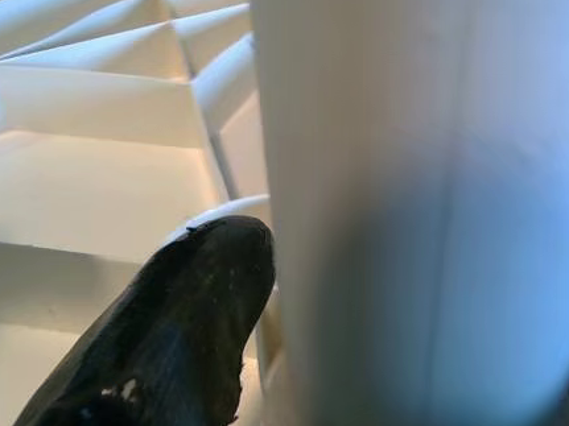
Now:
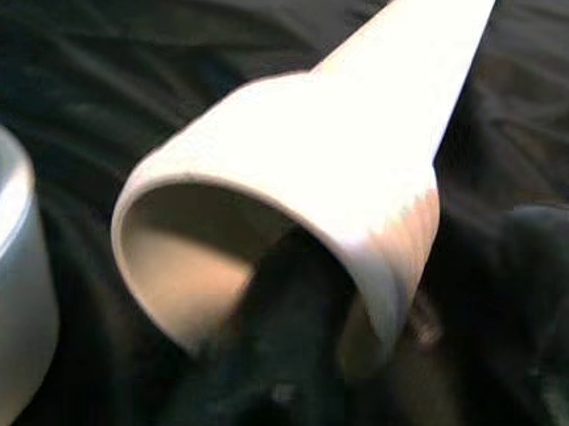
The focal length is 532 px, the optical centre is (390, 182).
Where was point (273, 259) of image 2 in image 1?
on the gripper
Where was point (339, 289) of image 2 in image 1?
on the gripper
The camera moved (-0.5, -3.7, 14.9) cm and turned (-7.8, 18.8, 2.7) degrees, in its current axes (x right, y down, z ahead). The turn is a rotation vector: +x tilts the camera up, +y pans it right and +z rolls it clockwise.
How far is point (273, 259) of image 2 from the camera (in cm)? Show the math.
Match in image 1: it moves with the camera, so can't triangulate
Depth ~ 7.6 cm
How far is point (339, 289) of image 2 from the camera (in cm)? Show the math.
Match in image 1: it moves with the camera, so can't triangulate
Depth ~ 7.2 cm
